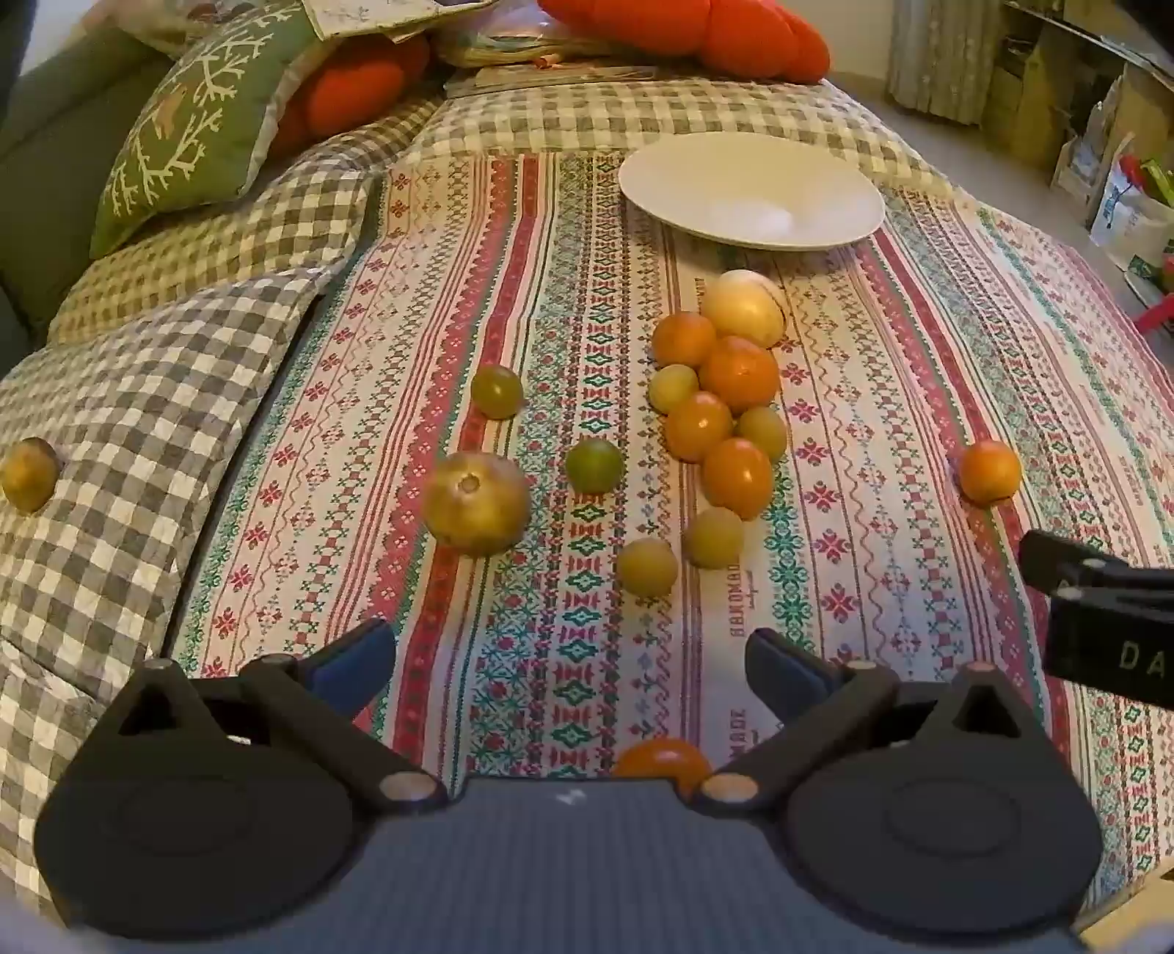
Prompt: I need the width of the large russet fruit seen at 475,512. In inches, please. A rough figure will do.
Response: 2in.

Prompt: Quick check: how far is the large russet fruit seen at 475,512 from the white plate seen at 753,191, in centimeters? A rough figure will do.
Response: 35cm.

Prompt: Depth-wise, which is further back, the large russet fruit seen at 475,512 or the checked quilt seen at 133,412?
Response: The checked quilt.

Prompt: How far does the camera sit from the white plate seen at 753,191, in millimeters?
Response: 370mm.

